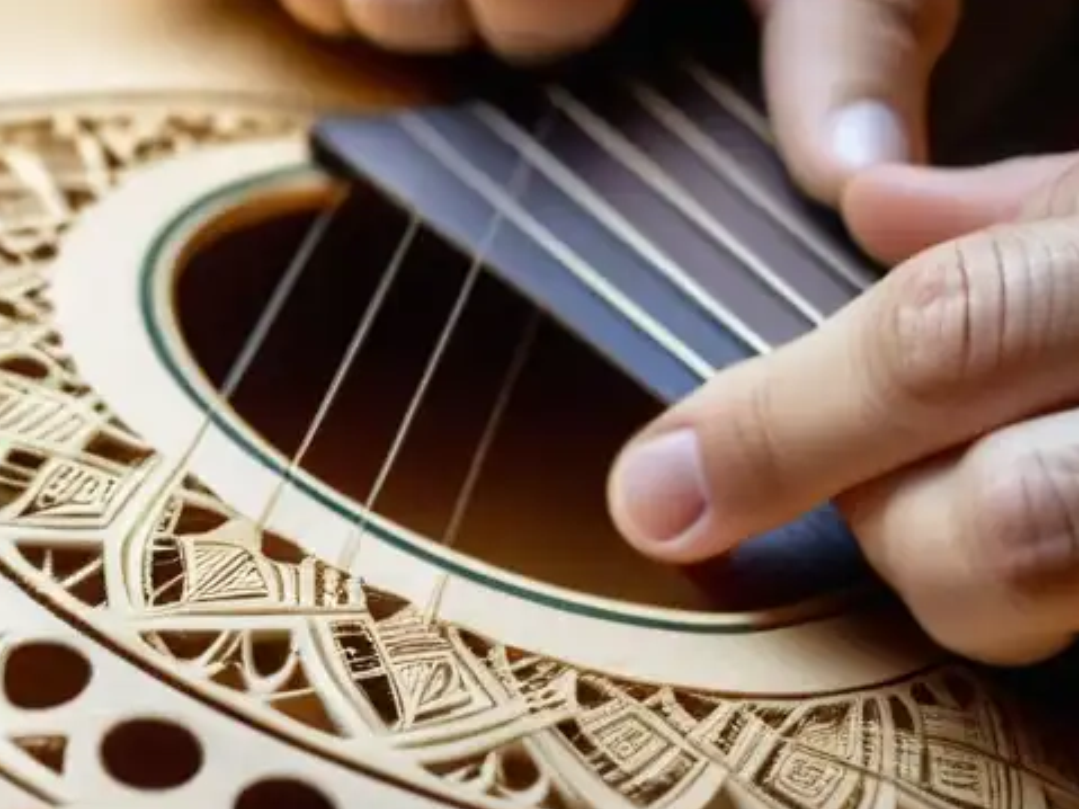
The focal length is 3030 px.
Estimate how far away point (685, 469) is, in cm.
27.9
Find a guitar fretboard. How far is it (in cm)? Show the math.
Position in the image: (618, 210)
Edges: (327, 118), (859, 289)
Apparent size = sqrt((859 - 327)^2 + (289 - 118)^2) = 559 px
Physical size: about 6.0 cm
Distance = focal length * physical size / apparent size = 3030 * 6.0 / 559 = 32.5 cm
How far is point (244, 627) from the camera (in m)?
0.261
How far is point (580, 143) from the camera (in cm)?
34.0
